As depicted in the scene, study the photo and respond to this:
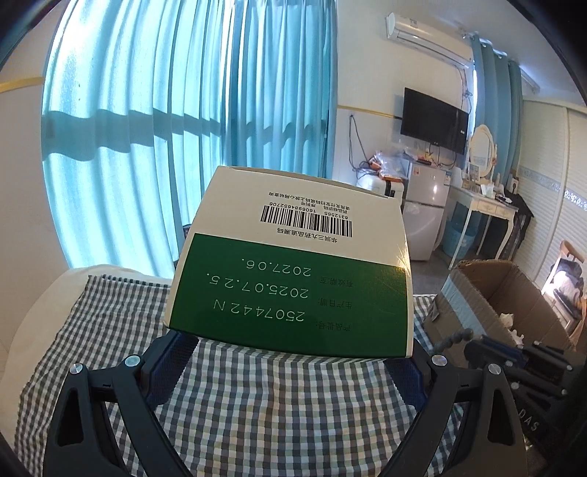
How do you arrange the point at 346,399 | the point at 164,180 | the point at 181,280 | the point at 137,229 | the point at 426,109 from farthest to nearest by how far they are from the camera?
1. the point at 426,109
2. the point at 164,180
3. the point at 137,229
4. the point at 346,399
5. the point at 181,280

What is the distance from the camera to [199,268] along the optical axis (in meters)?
0.073

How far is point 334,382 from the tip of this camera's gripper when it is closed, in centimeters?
23.8

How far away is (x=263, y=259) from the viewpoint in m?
0.076

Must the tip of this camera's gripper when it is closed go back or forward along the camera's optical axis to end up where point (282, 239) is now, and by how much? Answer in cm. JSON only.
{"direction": "back", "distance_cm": 5.0}

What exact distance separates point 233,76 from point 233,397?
2094 mm

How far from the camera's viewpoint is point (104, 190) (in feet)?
2.033

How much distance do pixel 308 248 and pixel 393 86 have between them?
209.1 cm

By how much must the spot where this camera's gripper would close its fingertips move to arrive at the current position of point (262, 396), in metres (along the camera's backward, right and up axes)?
(-0.136, -0.030, -0.164)

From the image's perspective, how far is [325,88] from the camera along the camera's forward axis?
149.9cm

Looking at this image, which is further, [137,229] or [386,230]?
[137,229]

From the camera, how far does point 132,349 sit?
0.990 ft

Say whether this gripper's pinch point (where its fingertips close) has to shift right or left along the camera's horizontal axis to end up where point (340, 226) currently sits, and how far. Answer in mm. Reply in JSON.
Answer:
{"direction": "right", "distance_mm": 22}

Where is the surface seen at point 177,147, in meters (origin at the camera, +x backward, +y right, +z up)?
(-1.147, -0.648, 0.628)

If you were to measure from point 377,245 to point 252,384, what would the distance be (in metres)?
0.287

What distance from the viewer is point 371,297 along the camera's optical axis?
0.075 metres

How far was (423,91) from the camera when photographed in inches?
51.72

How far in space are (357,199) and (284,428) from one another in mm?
292

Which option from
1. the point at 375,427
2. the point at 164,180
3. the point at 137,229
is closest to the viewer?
the point at 375,427

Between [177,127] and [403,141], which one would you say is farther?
[403,141]

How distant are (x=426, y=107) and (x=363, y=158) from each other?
780 mm

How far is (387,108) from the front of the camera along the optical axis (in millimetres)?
1471

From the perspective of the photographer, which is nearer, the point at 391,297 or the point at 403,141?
the point at 391,297

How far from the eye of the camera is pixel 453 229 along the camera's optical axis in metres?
1.696

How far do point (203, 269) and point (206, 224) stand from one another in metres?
0.018

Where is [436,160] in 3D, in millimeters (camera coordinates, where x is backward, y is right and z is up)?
(-1608, 1393, 836)

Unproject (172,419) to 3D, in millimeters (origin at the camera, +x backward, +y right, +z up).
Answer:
(-217, -154, -229)
